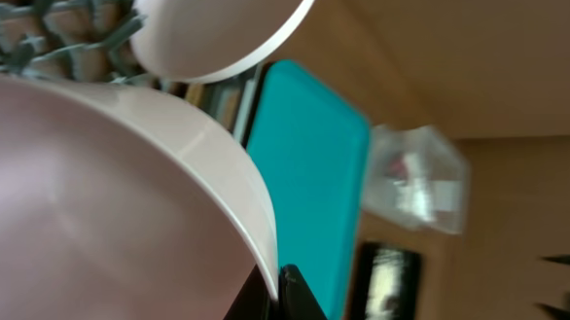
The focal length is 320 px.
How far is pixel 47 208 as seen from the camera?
4.57 inches

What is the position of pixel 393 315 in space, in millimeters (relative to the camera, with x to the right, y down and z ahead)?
(250, 359, 724)

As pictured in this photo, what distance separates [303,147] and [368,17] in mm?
330

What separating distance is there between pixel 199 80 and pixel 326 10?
0.410 meters

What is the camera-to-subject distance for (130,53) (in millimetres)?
306

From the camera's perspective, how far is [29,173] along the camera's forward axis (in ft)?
0.359

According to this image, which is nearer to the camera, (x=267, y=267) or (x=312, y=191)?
(x=267, y=267)

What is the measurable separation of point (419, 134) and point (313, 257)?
0.317 meters

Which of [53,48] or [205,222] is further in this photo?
[53,48]

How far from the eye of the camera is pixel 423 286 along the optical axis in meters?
0.927

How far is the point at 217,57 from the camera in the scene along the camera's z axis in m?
0.232

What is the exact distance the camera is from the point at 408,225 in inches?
32.67

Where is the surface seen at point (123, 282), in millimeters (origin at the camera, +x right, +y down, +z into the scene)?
(-67, 50, 126)

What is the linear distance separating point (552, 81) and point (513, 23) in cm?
23.6

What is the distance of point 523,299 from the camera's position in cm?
93.3

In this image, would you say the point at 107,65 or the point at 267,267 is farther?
the point at 107,65

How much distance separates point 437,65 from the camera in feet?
2.458

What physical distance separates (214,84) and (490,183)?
1066 mm

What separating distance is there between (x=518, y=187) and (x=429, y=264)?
1.261 feet

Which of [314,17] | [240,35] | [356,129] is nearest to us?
[240,35]

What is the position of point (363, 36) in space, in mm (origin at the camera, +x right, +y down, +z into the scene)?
(160, -252, 653)

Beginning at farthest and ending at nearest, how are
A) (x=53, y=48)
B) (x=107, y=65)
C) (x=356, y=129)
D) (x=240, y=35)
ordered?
(x=356, y=129), (x=107, y=65), (x=53, y=48), (x=240, y=35)

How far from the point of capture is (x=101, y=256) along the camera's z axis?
12.6cm
